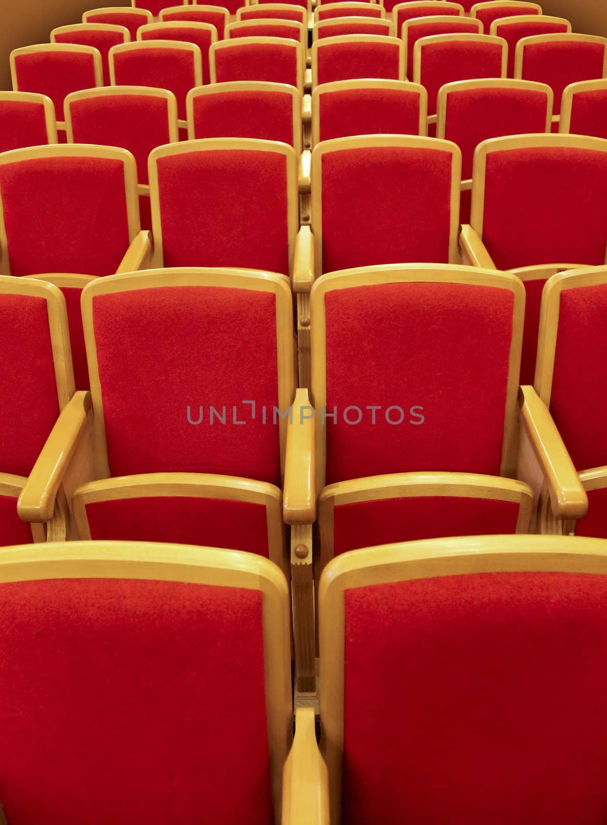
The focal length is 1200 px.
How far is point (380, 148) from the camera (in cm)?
392.6
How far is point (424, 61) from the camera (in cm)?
547.6
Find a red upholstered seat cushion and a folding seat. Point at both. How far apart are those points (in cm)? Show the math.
Red upholstered seat cushion: pixel (417, 374), depth ≈ 315.3 cm
Folding seat: pixel (489, 118), depth ≈ 473.0 cm
Offset across the image ≈ 114.4 cm
Depth offset = 473.0 − 315.3 = 157.7 cm
Straight-line distance = √(offset across the image² + depth offset²) = √(114.4² + 157.7²) = 194.8 cm
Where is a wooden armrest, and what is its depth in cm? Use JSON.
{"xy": [299, 463], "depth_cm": 299.9}
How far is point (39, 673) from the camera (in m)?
2.369
